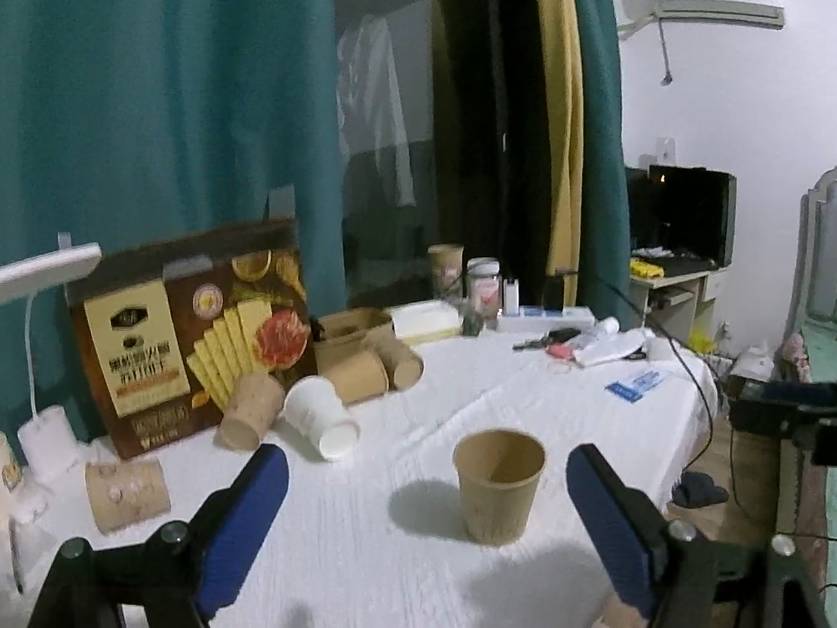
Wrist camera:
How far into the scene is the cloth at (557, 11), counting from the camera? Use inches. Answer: Roughly 32.9 in from the viewpoint.
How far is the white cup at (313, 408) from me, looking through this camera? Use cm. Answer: Looks like 42.7 cm.
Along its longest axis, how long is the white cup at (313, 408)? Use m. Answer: Approximately 0.101 m.
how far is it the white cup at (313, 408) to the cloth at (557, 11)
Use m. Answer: Around 1.245 m, point to point.
